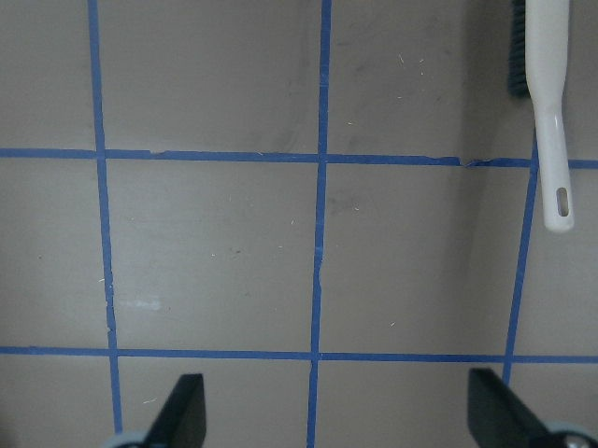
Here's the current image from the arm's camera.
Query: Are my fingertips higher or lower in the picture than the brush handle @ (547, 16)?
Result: lower
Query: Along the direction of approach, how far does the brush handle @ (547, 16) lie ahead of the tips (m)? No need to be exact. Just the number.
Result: 0.27
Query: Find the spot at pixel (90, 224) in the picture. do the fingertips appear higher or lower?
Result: lower
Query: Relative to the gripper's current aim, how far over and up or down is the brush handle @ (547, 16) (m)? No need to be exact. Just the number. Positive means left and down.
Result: -0.22, -0.23
